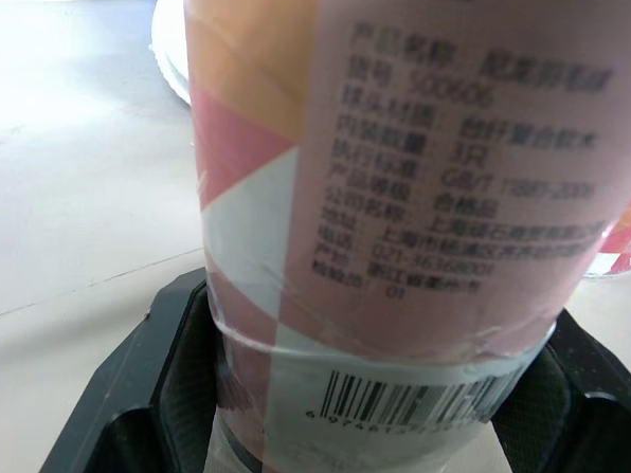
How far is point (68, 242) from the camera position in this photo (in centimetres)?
12.9

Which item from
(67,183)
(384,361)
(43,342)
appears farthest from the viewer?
(67,183)

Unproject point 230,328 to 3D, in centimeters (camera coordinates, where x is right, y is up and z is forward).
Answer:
(-1.2, -1.3, 6.2)

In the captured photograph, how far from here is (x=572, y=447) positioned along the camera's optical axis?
61 mm

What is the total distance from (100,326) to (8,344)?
0.066ft

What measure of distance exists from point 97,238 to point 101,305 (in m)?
0.029

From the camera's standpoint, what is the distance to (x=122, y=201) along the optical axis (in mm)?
148

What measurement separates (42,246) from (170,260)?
4.0cm

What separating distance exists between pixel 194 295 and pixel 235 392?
1.8cm

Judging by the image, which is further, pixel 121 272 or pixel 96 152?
pixel 96 152

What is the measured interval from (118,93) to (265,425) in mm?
208

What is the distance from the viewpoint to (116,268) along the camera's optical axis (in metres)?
0.123

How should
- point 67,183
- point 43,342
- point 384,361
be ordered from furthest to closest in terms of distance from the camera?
point 67,183
point 43,342
point 384,361

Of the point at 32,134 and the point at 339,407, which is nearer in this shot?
the point at 339,407

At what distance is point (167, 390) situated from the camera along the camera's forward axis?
0.058 metres

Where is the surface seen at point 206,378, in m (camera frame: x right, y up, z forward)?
(-0.019, -0.025, 0.073)

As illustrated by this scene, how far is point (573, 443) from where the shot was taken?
2.37 inches

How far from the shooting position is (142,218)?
142mm

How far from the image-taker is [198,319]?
2.74 inches

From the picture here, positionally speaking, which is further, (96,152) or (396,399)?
(96,152)

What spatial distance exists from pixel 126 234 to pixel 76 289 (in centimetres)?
2.5

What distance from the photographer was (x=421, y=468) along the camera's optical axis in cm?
6.9

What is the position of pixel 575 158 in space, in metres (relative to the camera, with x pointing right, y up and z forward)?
(0.027, 0.008, 0.043)
